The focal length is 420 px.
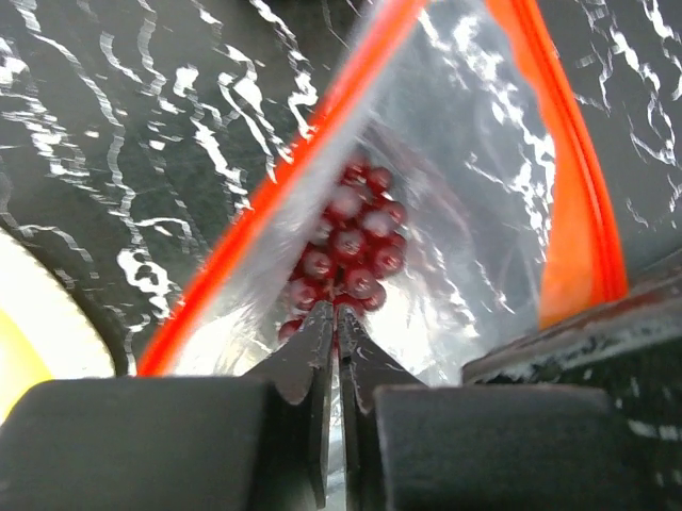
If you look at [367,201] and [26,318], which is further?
[367,201]

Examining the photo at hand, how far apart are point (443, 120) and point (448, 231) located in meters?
0.085

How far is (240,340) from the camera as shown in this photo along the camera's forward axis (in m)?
0.317

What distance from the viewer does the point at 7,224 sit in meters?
0.308

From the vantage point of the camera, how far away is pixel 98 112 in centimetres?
30.8

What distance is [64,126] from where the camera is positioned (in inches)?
12.10

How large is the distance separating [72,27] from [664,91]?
458 mm

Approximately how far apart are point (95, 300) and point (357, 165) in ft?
0.733

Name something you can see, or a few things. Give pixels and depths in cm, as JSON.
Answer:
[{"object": "grapes", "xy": [346, 248], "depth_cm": 27.6}]

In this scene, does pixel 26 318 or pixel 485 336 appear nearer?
pixel 26 318

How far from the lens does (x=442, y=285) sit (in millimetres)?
326

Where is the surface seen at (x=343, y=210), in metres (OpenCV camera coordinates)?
(0.001, -0.033, 0.280)

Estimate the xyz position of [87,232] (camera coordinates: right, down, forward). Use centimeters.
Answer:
(-19.3, -2.0, 31.2)

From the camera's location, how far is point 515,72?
32.1cm

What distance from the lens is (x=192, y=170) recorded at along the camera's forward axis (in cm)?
31.3

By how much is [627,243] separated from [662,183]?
2.18 inches

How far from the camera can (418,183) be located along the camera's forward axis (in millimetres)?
319

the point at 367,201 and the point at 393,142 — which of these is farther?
the point at 393,142
